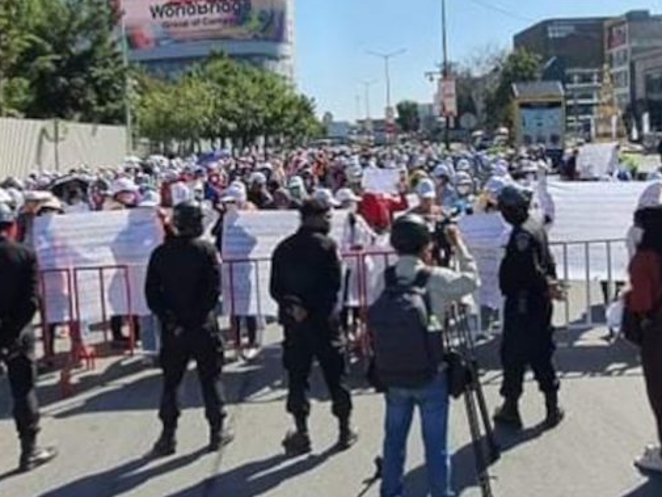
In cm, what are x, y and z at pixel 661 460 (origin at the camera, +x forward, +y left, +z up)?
(593, -196, -126)

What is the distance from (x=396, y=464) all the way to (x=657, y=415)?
1.75 m

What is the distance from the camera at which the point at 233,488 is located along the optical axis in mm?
5760

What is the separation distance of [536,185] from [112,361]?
5770 mm

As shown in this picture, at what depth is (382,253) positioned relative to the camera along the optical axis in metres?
9.13

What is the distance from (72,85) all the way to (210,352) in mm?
38928

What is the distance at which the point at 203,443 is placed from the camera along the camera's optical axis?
6612 mm

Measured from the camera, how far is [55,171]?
30472mm

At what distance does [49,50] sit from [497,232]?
3414 centimetres

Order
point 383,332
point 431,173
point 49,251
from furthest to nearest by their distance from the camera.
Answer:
point 431,173
point 49,251
point 383,332

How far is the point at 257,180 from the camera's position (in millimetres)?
15149

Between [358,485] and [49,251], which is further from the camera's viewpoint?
[49,251]

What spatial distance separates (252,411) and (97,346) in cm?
317

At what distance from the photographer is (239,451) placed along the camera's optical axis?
643cm

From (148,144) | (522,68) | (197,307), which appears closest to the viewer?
(197,307)

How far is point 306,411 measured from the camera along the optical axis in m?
6.36

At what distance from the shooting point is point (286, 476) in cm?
596

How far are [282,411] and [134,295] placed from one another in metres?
2.37

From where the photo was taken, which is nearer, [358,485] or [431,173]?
[358,485]

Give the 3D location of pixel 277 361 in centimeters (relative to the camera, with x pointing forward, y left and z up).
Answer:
(900, 53, -108)

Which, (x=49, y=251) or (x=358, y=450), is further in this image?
(x=49, y=251)

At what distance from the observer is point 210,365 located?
6377 millimetres

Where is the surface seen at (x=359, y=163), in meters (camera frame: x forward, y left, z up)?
(26.08, -0.79, 2.41)
